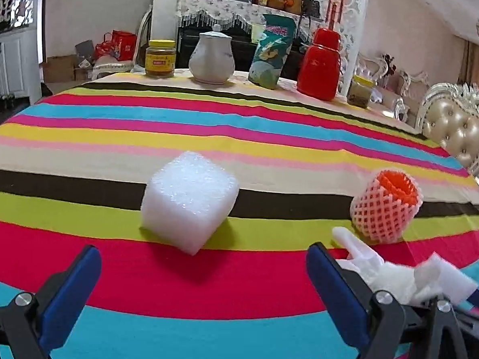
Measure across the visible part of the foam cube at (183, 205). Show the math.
Real size ≈ 8.1 cm
Endpoints: (161, 239), (212, 162)
Size in pixels = sqrt((212 - 161)^2 + (239 - 162)^2) = 92 px
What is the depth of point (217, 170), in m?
0.218
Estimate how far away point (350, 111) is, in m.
0.671
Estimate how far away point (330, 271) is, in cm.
8.9
